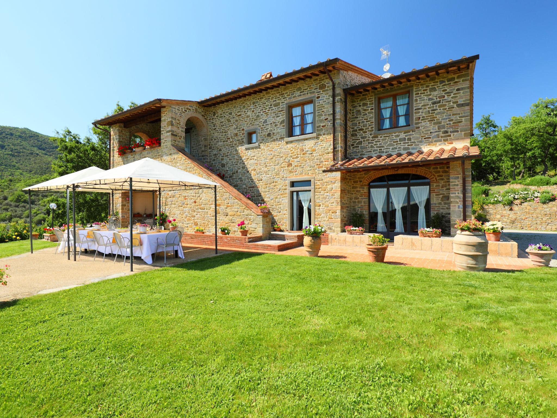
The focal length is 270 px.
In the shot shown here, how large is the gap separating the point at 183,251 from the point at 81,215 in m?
18.8

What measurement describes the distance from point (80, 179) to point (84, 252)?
9.82 ft

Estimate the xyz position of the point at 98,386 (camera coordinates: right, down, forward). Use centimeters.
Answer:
(-154, 152, 233)

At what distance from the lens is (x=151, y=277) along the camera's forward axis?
588 centimetres

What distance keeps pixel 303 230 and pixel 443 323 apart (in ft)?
16.5

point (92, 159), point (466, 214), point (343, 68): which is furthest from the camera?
point (92, 159)

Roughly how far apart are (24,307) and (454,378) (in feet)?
18.4

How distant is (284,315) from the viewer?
373 centimetres

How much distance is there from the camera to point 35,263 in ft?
24.9

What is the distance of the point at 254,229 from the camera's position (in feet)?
35.4

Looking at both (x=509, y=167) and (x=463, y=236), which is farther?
(x=509, y=167)

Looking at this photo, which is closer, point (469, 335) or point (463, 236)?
point (469, 335)

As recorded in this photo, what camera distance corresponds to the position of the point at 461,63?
8828 mm

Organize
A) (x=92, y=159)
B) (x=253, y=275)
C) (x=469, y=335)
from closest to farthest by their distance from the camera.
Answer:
(x=469, y=335), (x=253, y=275), (x=92, y=159)

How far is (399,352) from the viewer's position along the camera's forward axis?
284 cm

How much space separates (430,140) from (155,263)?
10.2 m

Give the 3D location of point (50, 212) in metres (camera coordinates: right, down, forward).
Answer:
(-18.24, 0.27, 21.80)

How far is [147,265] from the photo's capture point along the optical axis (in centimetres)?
732

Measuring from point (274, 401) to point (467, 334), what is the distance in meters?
2.45

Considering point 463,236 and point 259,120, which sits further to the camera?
point 259,120

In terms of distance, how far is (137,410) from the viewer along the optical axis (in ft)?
6.77

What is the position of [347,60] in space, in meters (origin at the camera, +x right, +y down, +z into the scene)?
(2.64, -5.71, 10.46)

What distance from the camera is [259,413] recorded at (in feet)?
6.68
